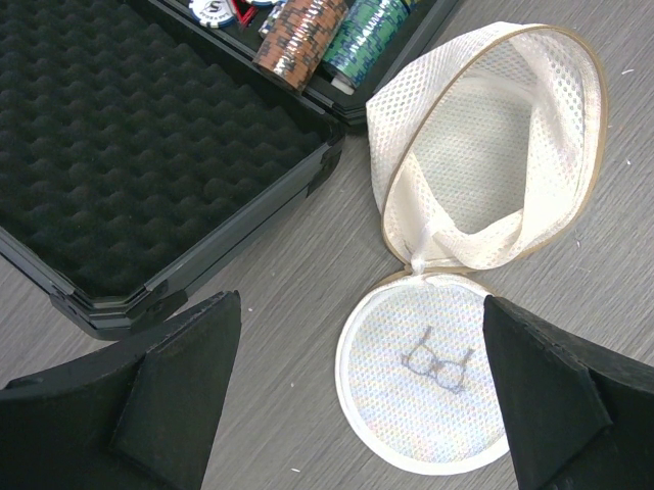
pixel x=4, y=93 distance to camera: 31.3 cm
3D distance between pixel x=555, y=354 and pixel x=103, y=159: 29.4 cm
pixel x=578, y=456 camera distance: 7.7 cm
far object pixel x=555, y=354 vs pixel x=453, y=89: Pixel x=453, y=89
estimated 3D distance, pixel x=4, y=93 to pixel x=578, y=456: 37.8 cm
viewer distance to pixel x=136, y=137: 31.4 cm
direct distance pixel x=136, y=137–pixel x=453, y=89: 24.4 cm
